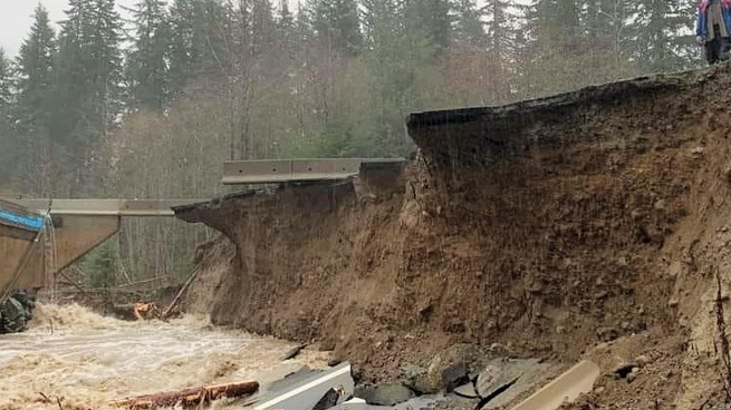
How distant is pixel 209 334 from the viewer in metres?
15.3

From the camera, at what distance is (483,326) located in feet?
27.5

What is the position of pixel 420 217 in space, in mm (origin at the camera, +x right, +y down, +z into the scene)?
(927, 216, 9665)

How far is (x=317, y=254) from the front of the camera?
45.0ft

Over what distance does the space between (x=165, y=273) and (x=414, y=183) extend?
2055 cm

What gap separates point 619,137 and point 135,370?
9.57 metres

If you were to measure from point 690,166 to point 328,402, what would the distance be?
5.39 m

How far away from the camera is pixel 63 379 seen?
34.4 feet

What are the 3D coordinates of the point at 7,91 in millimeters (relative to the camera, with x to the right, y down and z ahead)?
(-29417, -9317, 47659)

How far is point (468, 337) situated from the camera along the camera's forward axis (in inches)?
335

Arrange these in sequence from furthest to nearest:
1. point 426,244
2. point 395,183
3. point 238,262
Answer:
point 238,262, point 395,183, point 426,244

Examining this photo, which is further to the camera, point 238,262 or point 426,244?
point 238,262

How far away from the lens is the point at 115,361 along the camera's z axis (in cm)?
1220

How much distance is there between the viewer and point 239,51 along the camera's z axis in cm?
2724

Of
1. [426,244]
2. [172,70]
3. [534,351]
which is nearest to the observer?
[534,351]

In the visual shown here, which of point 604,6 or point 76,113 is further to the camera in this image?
point 76,113

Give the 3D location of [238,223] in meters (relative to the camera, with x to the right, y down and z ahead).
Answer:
(-3.62, 0.52, 16.44)

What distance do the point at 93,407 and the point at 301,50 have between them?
27.4 metres

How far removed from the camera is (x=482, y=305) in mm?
8514

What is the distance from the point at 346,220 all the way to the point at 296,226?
2003 mm

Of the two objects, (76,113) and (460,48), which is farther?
(76,113)

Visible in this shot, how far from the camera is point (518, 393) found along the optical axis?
6.44m

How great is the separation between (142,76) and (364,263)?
112ft
